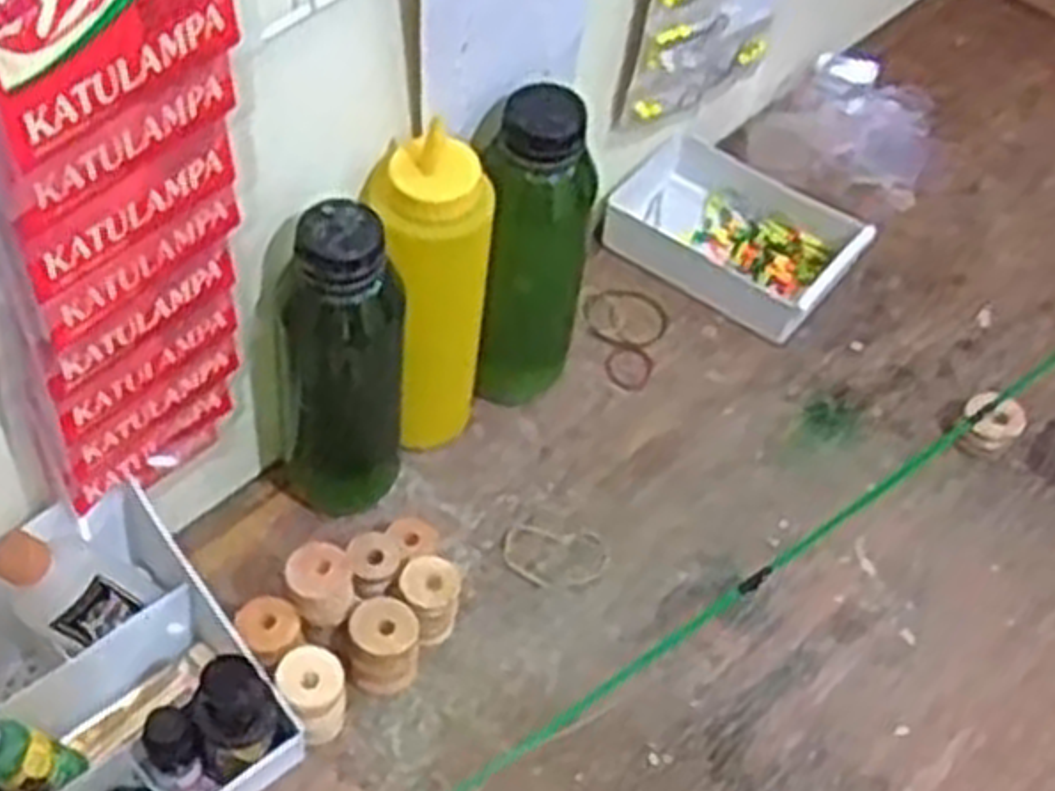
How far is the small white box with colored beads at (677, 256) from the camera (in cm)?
86.1
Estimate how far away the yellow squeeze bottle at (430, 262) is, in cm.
73.2
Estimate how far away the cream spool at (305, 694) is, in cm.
69.5
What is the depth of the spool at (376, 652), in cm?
70.2
